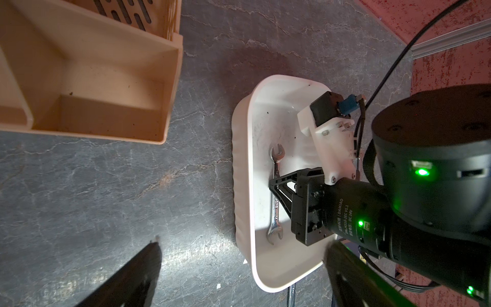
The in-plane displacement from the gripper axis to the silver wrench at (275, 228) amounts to 2.1 inches to the right and 5.8 inches down.
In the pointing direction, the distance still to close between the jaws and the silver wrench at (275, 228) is 5.5 inches.
